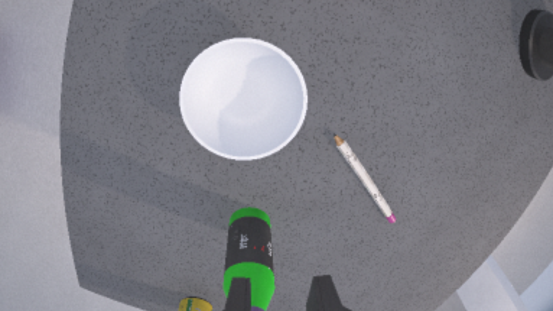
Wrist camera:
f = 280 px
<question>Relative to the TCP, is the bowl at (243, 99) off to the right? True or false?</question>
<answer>False.</answer>
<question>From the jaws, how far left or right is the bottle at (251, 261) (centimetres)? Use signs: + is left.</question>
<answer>1.5</answer>
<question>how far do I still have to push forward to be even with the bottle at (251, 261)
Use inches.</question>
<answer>3.6</answer>
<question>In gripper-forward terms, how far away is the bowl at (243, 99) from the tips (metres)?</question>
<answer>0.163</answer>
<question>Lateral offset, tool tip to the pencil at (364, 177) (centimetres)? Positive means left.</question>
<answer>-10.0</answer>
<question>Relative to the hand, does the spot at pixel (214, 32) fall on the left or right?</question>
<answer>left</answer>
